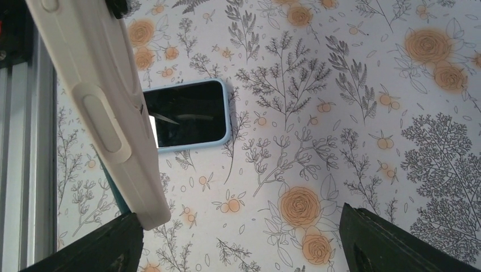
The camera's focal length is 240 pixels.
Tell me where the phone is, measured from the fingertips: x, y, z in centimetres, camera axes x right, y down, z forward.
(-6.1, -6.9, 17.4)
